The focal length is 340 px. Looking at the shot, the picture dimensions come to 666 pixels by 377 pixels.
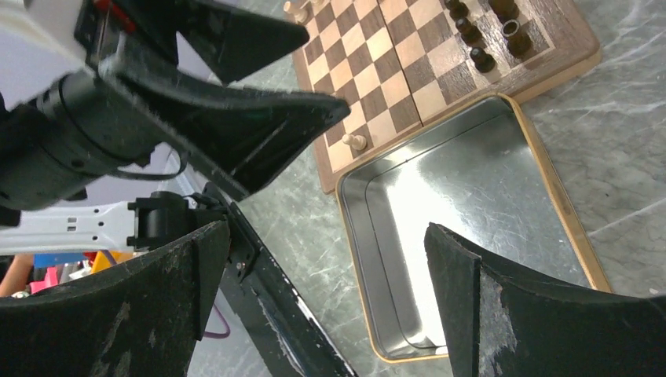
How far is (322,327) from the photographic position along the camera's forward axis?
0.417m

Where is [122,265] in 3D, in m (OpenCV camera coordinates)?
(-0.060, 0.022, 0.093)

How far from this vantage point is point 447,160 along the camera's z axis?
0.330m

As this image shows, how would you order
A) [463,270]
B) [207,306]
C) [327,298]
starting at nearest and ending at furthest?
[463,270] < [207,306] < [327,298]

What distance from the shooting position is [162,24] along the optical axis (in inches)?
8.19

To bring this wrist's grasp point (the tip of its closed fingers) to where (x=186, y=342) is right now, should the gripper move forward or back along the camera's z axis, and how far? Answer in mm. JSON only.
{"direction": "back", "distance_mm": 40}

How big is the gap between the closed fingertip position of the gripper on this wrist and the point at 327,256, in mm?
283

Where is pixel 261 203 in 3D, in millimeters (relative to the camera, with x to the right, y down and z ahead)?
(-119, 26, 525)

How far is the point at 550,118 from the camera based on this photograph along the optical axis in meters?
0.280

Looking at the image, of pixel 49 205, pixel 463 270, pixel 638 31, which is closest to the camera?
pixel 463 270

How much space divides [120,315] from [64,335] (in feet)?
0.051

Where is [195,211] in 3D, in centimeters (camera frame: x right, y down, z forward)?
(-21.9, 3.8, 51.7)

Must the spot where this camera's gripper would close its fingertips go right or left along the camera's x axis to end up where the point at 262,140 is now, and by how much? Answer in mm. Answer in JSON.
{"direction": "left", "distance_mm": 37}

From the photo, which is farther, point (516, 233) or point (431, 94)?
point (431, 94)

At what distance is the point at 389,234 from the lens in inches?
14.40

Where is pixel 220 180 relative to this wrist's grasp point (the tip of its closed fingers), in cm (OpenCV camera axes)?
(-5.8, -2.2, 3.4)

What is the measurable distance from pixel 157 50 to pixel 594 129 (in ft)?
1.014

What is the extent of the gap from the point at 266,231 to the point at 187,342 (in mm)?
406

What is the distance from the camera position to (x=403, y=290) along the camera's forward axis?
0.347 m

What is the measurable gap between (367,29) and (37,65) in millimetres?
539

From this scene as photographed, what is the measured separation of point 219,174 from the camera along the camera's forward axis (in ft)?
0.591

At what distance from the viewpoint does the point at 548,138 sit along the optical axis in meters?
0.280

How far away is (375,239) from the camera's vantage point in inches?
14.54

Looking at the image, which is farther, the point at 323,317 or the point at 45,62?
the point at 45,62

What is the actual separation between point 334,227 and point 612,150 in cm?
28.2

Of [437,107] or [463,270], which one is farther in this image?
[437,107]

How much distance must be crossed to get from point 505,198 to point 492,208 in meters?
0.014
